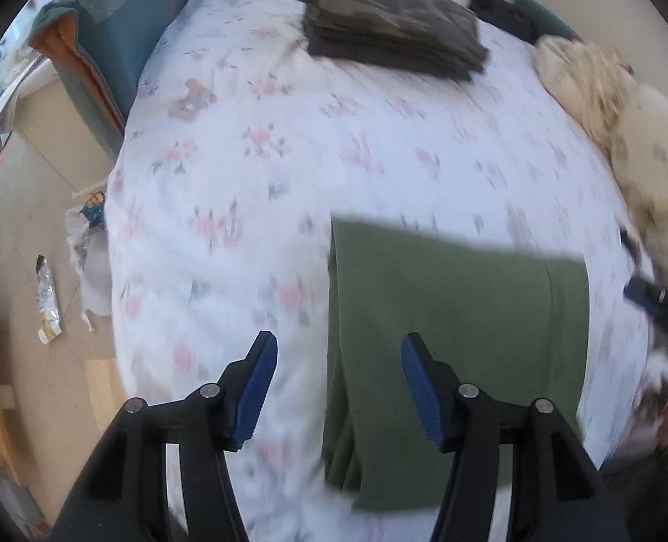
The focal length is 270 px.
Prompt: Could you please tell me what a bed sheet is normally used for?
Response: It is normally used to cover a mattress so that it is clean and comfortable to sleep on.

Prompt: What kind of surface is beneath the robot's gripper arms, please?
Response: A white sheet with a floral pattern.

Prompt: Say how far the surface at (197, 177) is from the floral bed sheet located at (247, 183). Measure in meters. A rough figure will do. Answer in JSON.
Response: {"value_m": 0.05}

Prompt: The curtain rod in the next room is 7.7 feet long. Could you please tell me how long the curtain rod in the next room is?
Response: The curtain rod in the next room is 7.7 feet long.

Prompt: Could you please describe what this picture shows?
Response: Two black gripper arms with blue pads reach over a floral sheet on which a folded green cloth lies, with a stack of dark folded fabric and some cream-coloured fabric farther back.

Prompt: quick q: the floral bed sheet located at (247, 183) under 0.1m from the cam? Answer in JSON.
Response: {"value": false}

